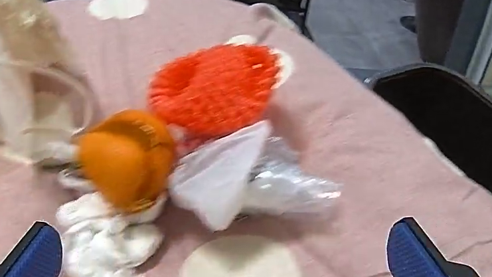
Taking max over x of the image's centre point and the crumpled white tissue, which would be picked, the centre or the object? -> The centre.
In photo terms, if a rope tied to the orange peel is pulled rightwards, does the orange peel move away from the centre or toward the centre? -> Toward the centre.
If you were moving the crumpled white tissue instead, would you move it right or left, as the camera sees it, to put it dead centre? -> Right.
